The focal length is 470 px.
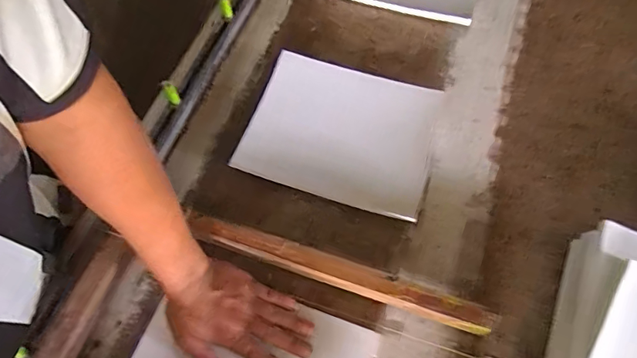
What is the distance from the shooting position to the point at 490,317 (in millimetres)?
543

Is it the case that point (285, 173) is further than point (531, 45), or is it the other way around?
point (531, 45)

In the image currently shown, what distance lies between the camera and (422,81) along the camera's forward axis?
727 millimetres

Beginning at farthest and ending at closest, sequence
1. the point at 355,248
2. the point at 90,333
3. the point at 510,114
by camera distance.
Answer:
the point at 510,114 > the point at 355,248 > the point at 90,333

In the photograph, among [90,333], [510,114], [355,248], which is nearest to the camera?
[90,333]

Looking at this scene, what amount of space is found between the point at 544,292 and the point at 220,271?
41.4 cm

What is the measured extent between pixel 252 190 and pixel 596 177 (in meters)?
0.498

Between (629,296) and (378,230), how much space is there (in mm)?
303

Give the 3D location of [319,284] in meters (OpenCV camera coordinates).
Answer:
(0.001, 0.136, 0.604)

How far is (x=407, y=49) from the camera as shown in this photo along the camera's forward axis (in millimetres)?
781

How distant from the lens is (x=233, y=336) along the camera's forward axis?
54.6 centimetres

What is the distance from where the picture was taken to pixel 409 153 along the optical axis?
69.9 cm

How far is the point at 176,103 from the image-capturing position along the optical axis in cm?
67.5

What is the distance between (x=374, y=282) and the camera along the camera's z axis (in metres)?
0.562

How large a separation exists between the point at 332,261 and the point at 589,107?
19.29 inches

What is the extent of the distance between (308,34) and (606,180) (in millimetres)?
512

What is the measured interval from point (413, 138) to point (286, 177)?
201mm

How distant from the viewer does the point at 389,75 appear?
2.429 ft

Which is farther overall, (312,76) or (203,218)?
(312,76)

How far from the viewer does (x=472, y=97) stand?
0.738 metres

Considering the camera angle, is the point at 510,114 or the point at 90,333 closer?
the point at 90,333

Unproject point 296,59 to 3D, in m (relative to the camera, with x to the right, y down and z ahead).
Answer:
(-0.035, -0.193, 0.752)

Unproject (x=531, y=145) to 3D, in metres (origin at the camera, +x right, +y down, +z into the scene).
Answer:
(0.321, -0.051, 0.705)
